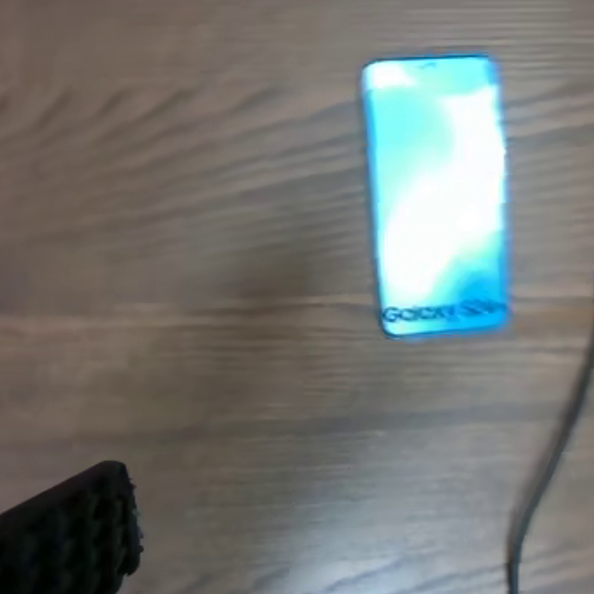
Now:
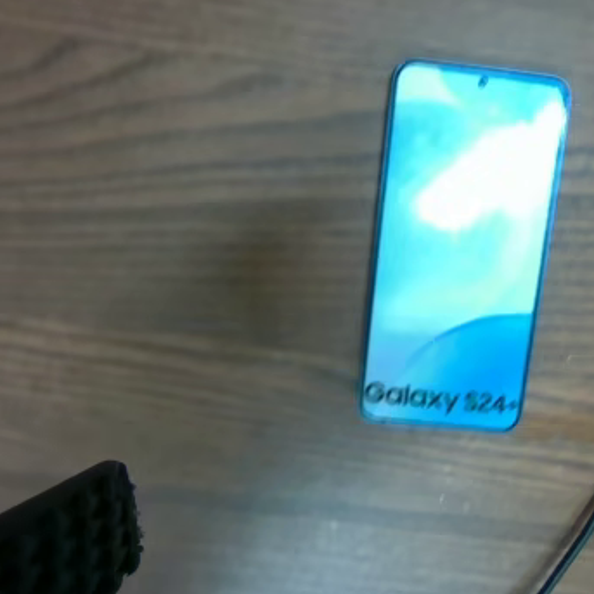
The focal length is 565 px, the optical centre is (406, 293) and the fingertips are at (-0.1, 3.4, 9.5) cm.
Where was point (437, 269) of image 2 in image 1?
[423, 211]
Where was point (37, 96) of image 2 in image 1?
[104, 134]
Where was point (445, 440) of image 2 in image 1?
[454, 344]
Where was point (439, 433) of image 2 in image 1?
[448, 339]
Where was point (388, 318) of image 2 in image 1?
[390, 255]
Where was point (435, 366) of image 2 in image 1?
[434, 285]
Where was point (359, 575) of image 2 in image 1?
[407, 472]
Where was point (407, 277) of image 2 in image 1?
[401, 221]
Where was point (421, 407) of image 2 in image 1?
[429, 320]
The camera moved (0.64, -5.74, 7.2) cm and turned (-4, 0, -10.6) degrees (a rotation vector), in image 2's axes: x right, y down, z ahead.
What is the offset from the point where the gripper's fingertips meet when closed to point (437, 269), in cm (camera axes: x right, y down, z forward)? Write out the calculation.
Same point in image 1: (423, 211)
Lens distortion: small
With the camera's turn undone = (423, 211) rotated by (4, 0, 10.6) degrees = (442, 175)
Parallax in y = 175 − 269 = -94 px
Pixels from centre = 175 − 293 = -118 px
Depth = (focal length × move down − pixels from centre × move ahead) ÷ parallax = (565 × (-5.74) − (-118) × 7.2) ÷ (-94) = (-3243.1 − (-849.6)) ÷ (-94) = -2393.5 ÷ (-94) = 25.5 cm
Right of the camera = (x − centre x) × depth ÷ focal length = (437 − 406) × 25.5 ÷ 565 = 1.4 cm
Down from the camera = (y − centre y) × depth ÷ focal length = (269 − 293) × 25.5 ÷ 565 = -1.1 cm
From the fingertips = (right, down, depth) − fingertips = (1.4, -1.1, 25.5) − (-0.1, 3.4, 9.5) = (1.5, -4.5, 16.0) cm
Would the fingertips close on that exact spot? no
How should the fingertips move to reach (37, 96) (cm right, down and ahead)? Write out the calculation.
Same point in image 1: (104, 134)
Lens distortion: small
With the camera's turn undone = (104, 134) rotated by (4, 0, 10.6) degrees = (135, 36)
Parallax in x = 135 − 37 = 98 px
Pixels from centre = 135 − 406 = -271 px
Depth = (focal length × move right − pixels from centre × move ahead) ÷ parallax = (565 × 0.64 − (-271) × 7.2) ÷ 98 = (361.6 − (-1951.2)) ÷ 98 = 2312.8 ÷ 98 = 23.6 cm
Right of the camera ≈ -15.6 cm
Down from the camera ≈ -8.4 cm
From the fingertips = (right, down, depth) − fingertips = (-15.6, -8.4, 23.6) − (-0.1, 3.4, 9.5) = (-15.5, -11.8, 14.1) cm
Would the fingertips close on that exact spot? no
